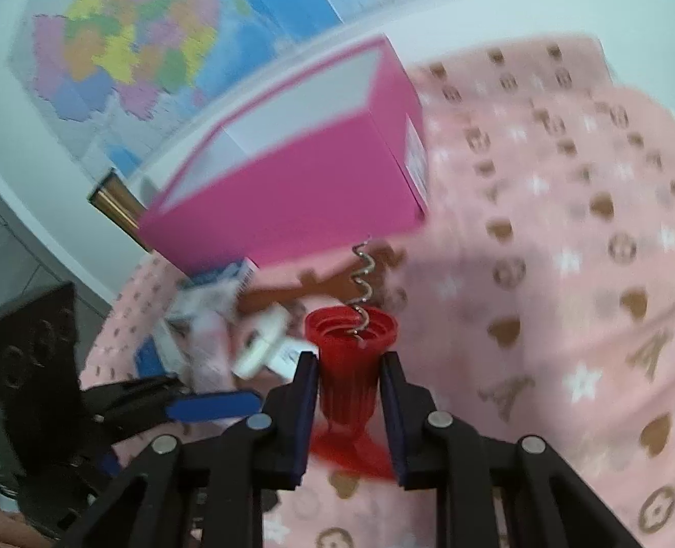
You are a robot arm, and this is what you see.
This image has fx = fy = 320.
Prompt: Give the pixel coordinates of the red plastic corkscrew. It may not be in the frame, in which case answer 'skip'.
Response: (x=351, y=365)

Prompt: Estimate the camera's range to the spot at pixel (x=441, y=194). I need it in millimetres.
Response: 238 millimetres, roughly.

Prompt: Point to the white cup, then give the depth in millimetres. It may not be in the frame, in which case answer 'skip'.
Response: skip

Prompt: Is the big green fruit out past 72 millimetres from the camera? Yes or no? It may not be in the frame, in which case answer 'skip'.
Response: skip

